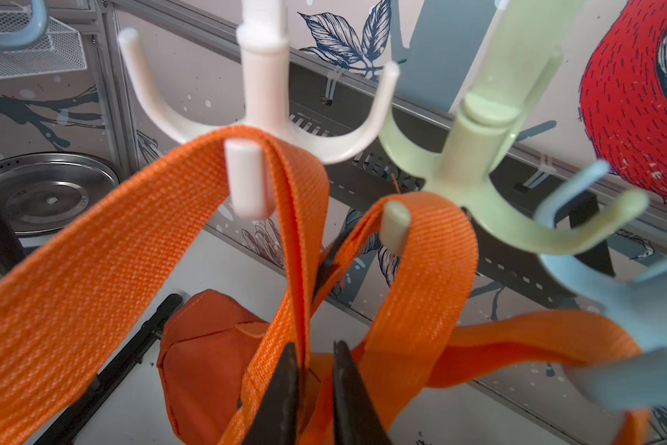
Range to the bag at <17, 363> in metres? Return JSON.
Answer: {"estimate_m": 0.071}
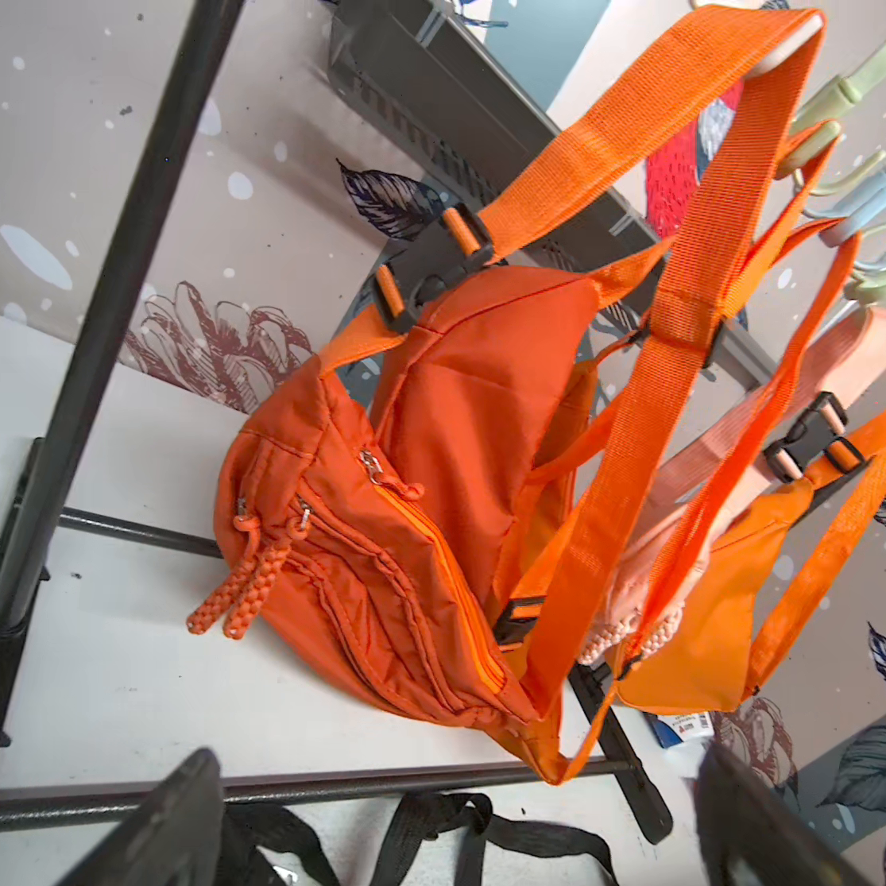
Range to the bag at <387, 518> in metres? Return JSON.
Answer: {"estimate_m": 0.320}
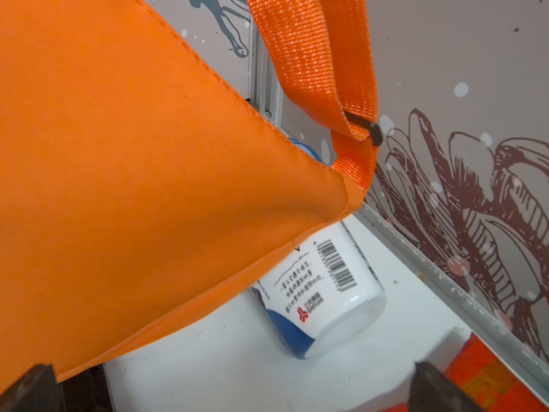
Range to the orange bag at <10, 189> in metres? Return JSON.
Answer: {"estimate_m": 0.106}
